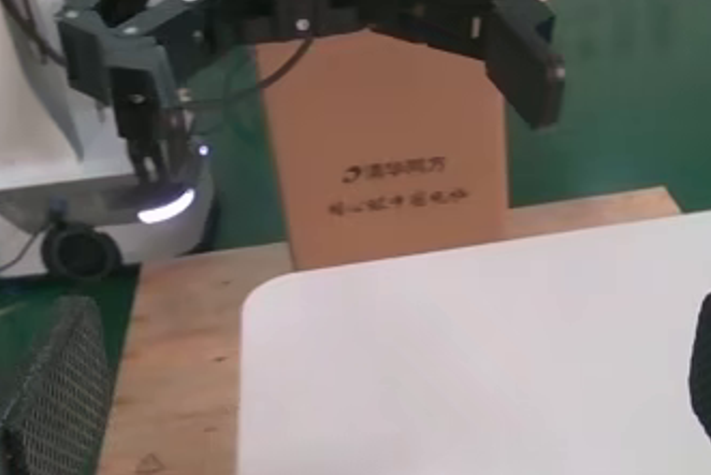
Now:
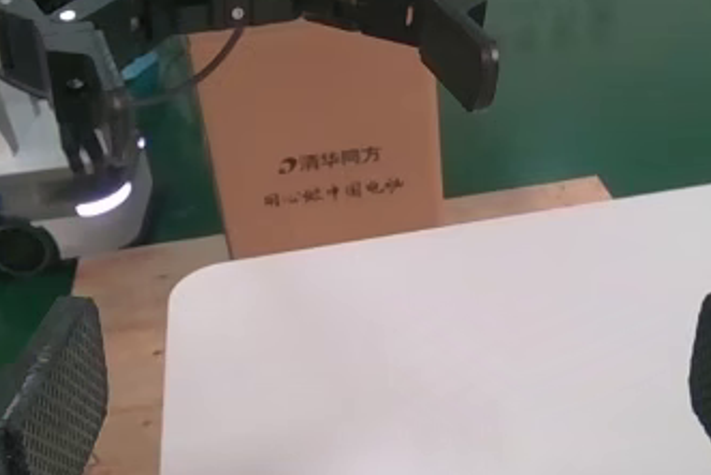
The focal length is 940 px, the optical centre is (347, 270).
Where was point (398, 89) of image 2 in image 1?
[464, 100]
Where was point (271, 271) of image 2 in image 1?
[339, 281]
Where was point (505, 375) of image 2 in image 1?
[577, 389]
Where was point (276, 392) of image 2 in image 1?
[345, 402]
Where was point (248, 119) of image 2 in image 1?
[312, 128]
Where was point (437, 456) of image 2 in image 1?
[508, 470]
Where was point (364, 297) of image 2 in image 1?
[432, 309]
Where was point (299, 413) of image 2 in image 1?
[369, 424]
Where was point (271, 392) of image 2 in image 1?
[341, 402]
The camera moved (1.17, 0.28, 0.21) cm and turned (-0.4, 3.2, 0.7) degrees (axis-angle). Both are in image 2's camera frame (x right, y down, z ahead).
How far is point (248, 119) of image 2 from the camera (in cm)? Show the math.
In image 1: (312, 128)
Lens distortion: small
With the camera's turn undone = (312, 128) rotated by (0.4, -3.2, -0.7) degrees = (257, 122)
Parallax in x = 257 - 248 = 9 px, too small to triangulate
Estimated depth ≈ 107.7 cm
